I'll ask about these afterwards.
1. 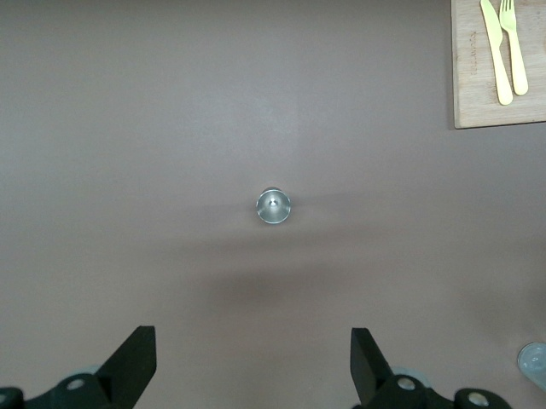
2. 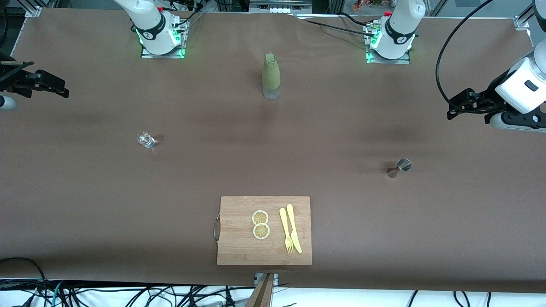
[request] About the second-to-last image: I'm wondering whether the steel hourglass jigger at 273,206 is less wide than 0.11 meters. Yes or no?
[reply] Yes
